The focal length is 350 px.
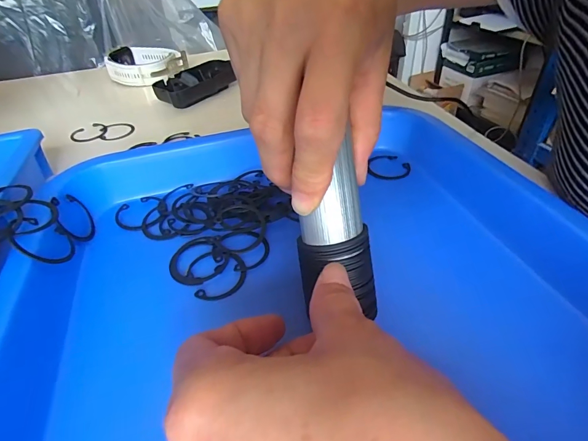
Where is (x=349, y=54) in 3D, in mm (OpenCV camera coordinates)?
(20, -62, 130)

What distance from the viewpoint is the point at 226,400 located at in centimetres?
9.0

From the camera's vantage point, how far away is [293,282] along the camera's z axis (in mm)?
208

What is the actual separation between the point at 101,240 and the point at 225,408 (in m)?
0.20

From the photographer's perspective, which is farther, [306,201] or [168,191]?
[168,191]

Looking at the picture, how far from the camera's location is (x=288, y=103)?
0.15 meters

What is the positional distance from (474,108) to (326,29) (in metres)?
1.91

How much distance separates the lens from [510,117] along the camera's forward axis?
1.53m

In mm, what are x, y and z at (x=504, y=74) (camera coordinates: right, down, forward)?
(1015, -707, 1699)

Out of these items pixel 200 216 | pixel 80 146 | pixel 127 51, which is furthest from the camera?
pixel 127 51

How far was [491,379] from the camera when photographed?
0.622 ft

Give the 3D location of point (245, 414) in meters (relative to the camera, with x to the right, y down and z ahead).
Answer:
(-0.012, 0.045, 0.084)

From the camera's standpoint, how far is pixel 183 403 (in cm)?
9.5

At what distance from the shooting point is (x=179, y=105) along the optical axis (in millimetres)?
409

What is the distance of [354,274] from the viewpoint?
167mm

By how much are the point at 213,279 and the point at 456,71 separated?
192.1 centimetres

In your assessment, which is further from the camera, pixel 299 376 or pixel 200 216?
pixel 200 216

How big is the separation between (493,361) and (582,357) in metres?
0.04

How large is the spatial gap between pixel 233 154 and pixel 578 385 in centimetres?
25.2

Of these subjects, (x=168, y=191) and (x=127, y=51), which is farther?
(x=127, y=51)

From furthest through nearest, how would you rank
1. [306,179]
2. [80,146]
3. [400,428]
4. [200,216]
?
[80,146]
[200,216]
[306,179]
[400,428]

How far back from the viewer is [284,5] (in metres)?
0.13

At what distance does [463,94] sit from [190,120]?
1.78 m
